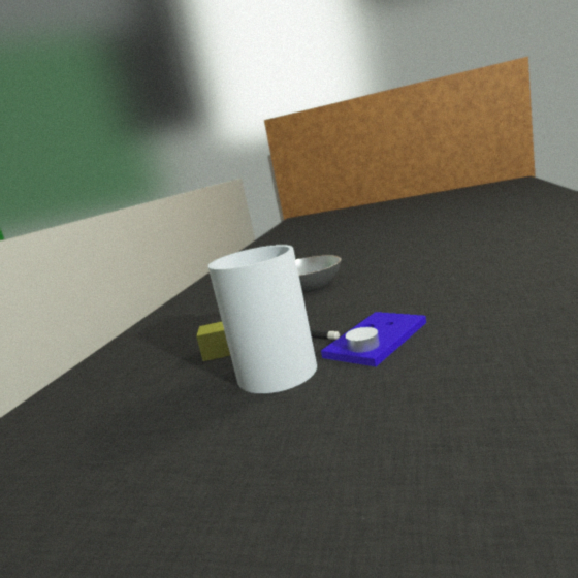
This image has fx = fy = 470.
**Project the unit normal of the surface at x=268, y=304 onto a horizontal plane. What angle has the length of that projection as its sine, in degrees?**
About 90 degrees

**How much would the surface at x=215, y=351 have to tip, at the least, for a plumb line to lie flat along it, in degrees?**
About 0 degrees

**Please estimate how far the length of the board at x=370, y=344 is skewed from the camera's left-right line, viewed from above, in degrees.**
About 49 degrees

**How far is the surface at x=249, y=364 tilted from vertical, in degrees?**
About 0 degrees

